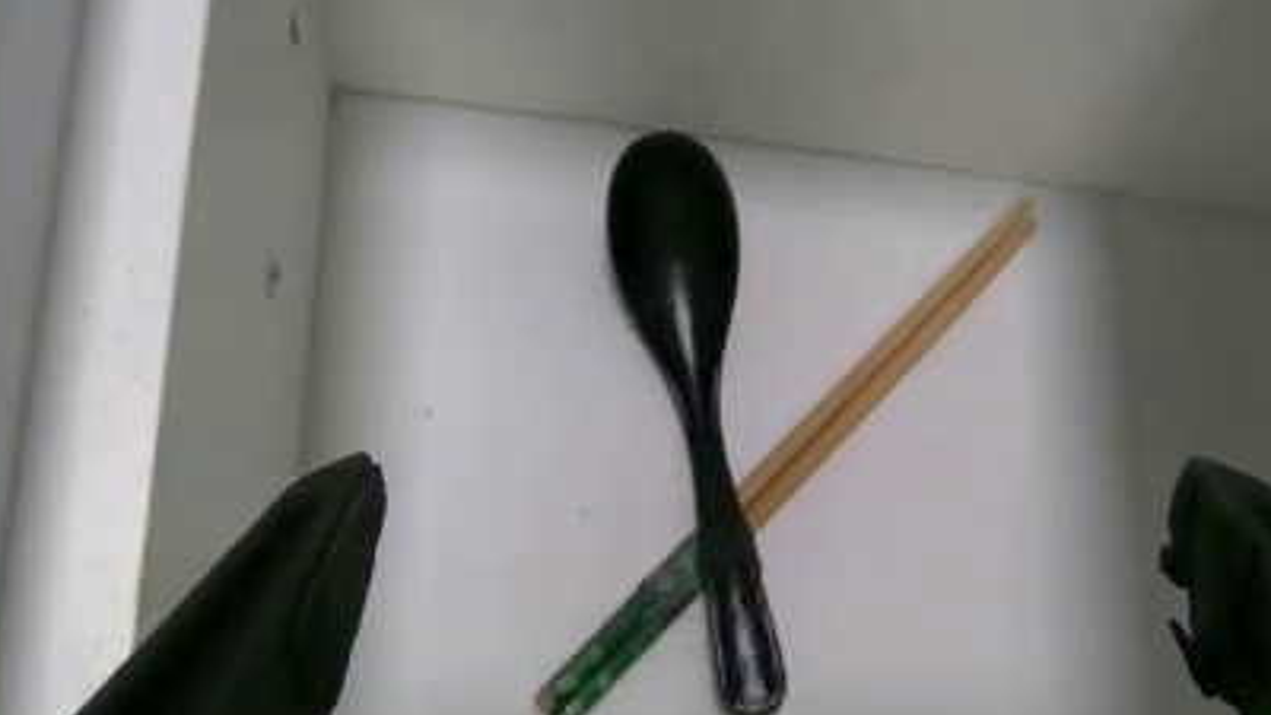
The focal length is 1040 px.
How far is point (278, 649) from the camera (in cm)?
9.3
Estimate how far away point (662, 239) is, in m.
0.301
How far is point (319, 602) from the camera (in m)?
0.101
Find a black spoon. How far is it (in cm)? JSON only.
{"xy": [672, 224], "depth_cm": 30.1}
